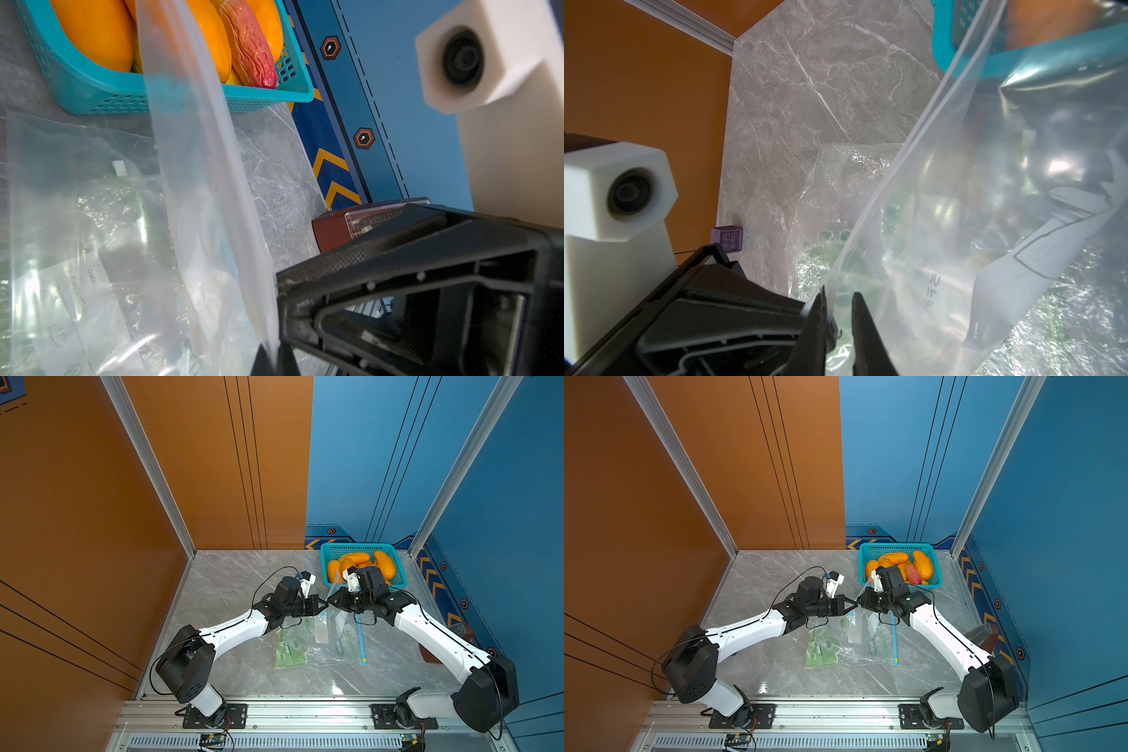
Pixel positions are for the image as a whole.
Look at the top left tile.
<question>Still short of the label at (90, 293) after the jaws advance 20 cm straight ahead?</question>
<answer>no</answer>
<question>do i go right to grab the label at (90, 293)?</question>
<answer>no</answer>
